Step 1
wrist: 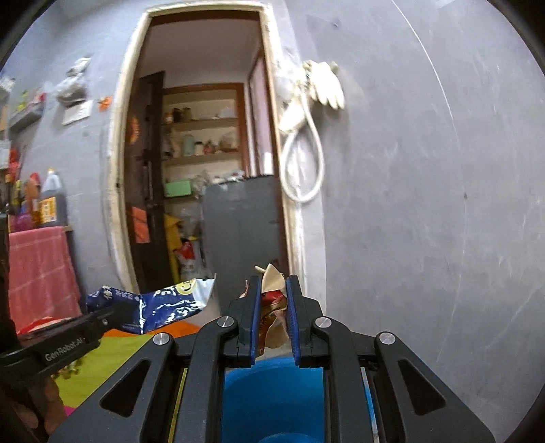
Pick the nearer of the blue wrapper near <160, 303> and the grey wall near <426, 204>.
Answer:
blue wrapper
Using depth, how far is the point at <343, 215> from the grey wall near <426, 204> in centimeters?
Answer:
34.9
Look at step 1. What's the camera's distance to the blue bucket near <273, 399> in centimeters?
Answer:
34.1
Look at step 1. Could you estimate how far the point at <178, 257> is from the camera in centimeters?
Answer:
157.0
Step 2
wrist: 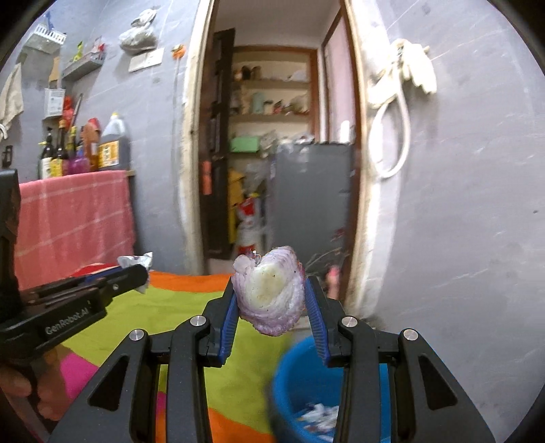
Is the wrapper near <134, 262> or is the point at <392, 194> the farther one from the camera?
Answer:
point at <392, 194>
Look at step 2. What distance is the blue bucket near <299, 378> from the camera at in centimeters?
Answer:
32.6
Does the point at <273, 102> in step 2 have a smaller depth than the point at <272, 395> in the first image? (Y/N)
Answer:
N
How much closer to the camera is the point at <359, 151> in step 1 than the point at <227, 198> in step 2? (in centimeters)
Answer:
100.2
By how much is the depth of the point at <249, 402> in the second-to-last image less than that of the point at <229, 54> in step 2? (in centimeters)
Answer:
96.2
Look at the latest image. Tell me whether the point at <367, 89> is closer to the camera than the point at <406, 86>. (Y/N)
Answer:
N
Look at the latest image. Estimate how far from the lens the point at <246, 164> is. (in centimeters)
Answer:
180.5
